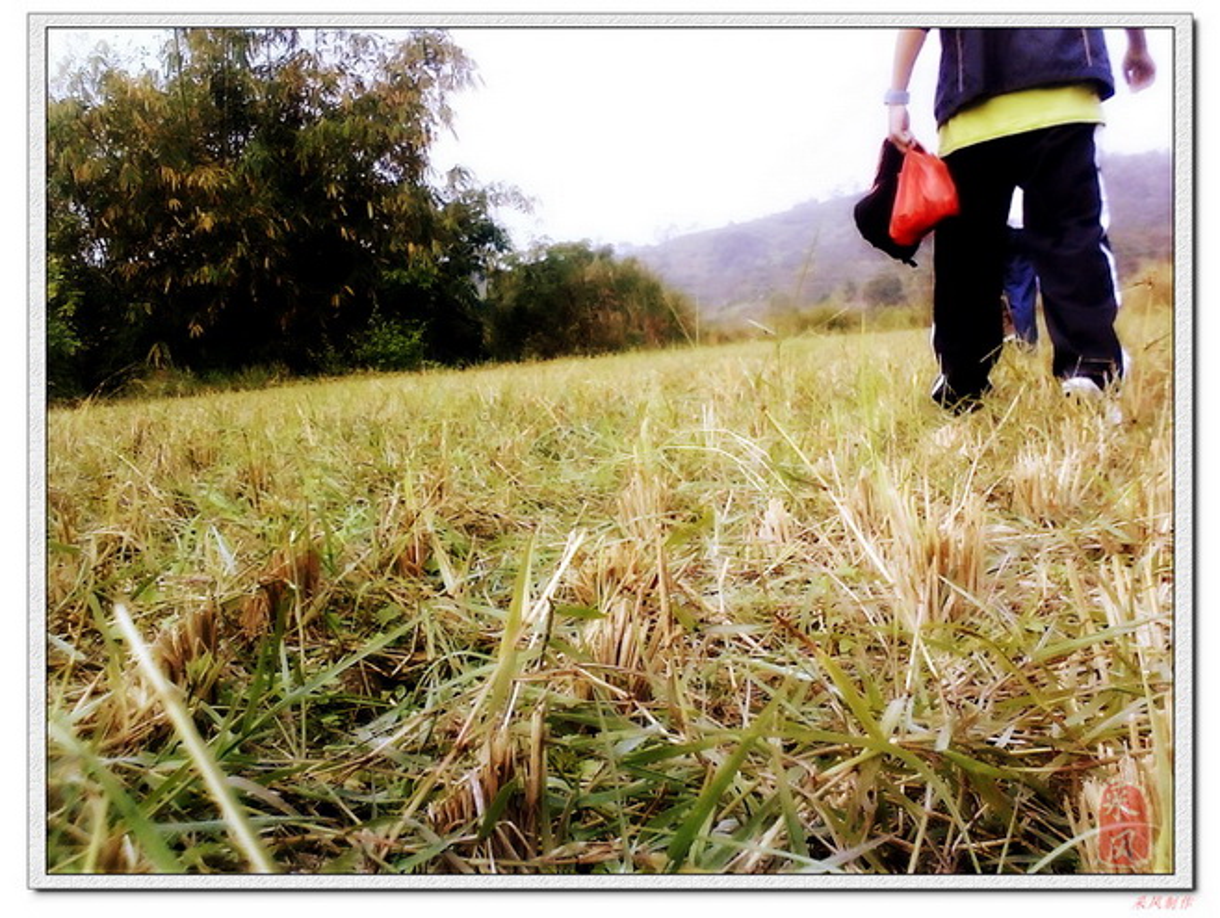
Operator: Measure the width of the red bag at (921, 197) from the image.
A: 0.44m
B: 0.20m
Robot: B: 0.20m
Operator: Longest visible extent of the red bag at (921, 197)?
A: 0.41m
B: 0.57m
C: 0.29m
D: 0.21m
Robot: C: 0.29m
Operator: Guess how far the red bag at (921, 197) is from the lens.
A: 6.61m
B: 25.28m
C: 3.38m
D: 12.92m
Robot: C: 3.38m
